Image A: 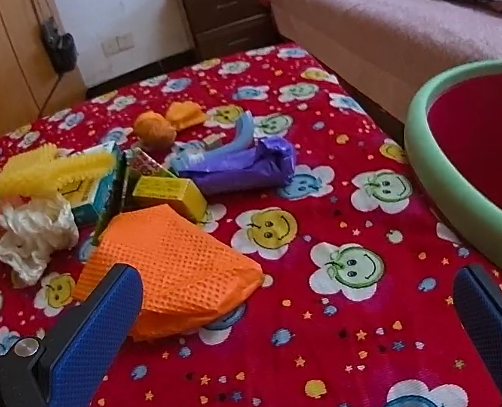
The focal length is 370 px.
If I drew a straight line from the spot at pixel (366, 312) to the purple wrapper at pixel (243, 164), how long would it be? 12 cm.
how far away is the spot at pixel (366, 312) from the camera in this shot 16 cm.
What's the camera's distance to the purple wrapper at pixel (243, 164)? 23 cm.
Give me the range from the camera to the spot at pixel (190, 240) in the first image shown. 19 cm.
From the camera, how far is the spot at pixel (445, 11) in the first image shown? 74 cm.
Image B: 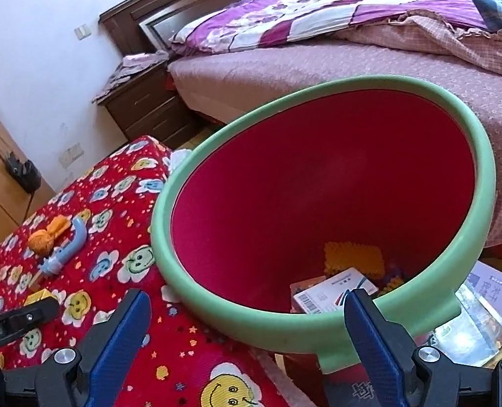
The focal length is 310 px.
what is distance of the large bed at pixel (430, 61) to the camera 50 cm.
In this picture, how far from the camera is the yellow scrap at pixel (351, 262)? 37 cm.
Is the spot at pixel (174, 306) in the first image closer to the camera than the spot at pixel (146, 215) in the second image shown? Yep.
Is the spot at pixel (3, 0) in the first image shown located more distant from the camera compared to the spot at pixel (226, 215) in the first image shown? Yep.
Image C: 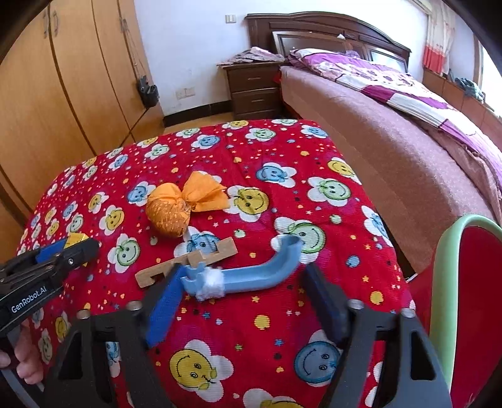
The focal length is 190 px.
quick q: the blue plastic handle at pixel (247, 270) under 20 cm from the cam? Yep.
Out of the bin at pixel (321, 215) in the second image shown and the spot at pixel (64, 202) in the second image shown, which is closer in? The bin at pixel (321, 215) in the second image shown.
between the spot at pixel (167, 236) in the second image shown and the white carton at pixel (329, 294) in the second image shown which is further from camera The white carton at pixel (329, 294) in the second image shown.
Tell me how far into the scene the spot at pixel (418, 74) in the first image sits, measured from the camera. 78 cm.
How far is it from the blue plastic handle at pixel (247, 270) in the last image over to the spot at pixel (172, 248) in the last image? 7 cm.
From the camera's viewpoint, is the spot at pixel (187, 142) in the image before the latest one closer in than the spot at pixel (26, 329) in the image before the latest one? Nope.
